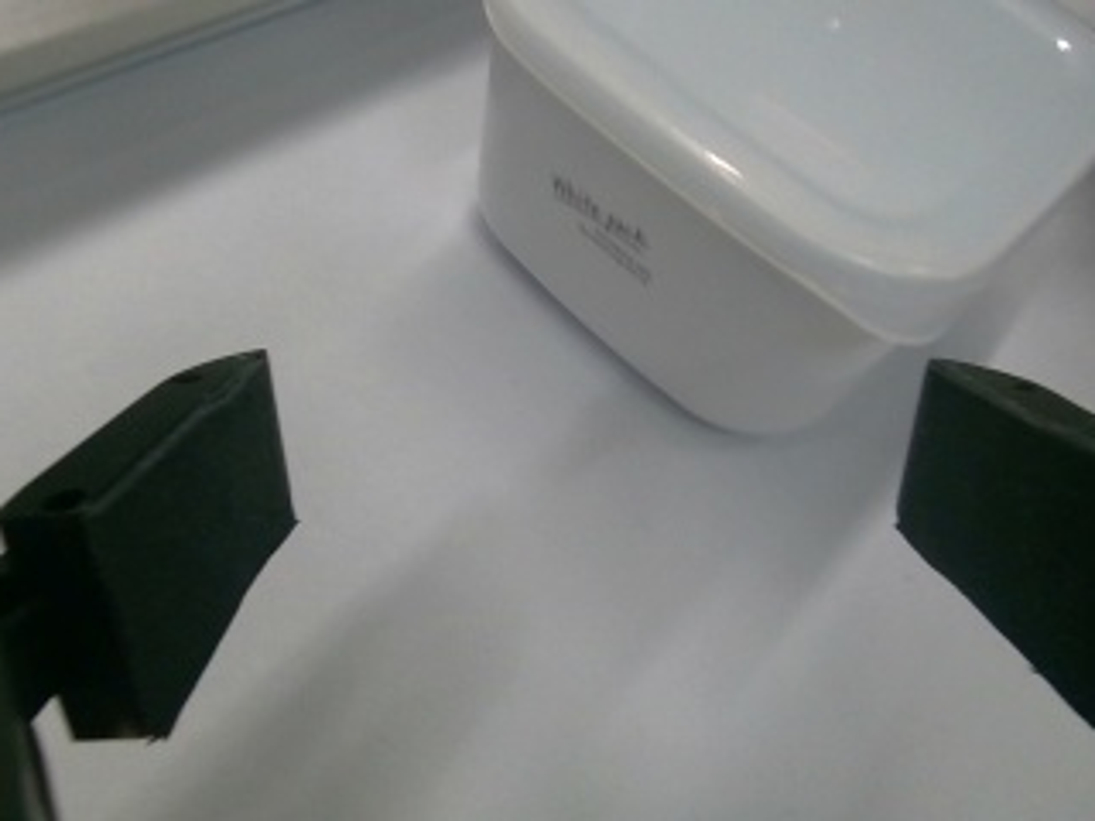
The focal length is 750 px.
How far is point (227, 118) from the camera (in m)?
0.195
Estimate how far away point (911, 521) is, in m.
0.100
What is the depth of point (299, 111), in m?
0.201
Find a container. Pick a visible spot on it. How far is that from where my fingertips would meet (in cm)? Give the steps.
Where the fingertips would meet: at (610, 424), depth ≈ 11.2 cm
Container: at (778, 189), depth ≈ 11.8 cm
Forward = object depth − fingertip depth = 11.8 − 11.2 = 0.6 cm
Right of the fingertips ≈ 2.8 cm
Down from the fingertips ≈ -3.7 cm
Distance = √(forward² + right² + down²) = √(0.6² + 2.8² + (-3.7)²) = 4.7 cm
